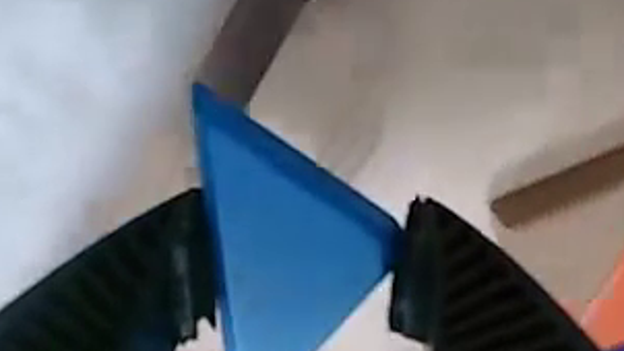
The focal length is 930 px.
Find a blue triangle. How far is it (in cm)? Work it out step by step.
Position in the image: (302, 244)
Opposite edges: (215, 255), (398, 230)
Span in pixels = sqrt((398 - 215)^2 + (255 - 230)^2) = 185 px
Real span ≈ 2.2 cm
Distance from the camera = focal length * real span / span in pixels = 930 * 2.2 / 185 = 11.1 cm
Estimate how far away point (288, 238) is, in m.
0.110
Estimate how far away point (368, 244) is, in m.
0.111
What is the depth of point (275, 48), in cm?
13.5
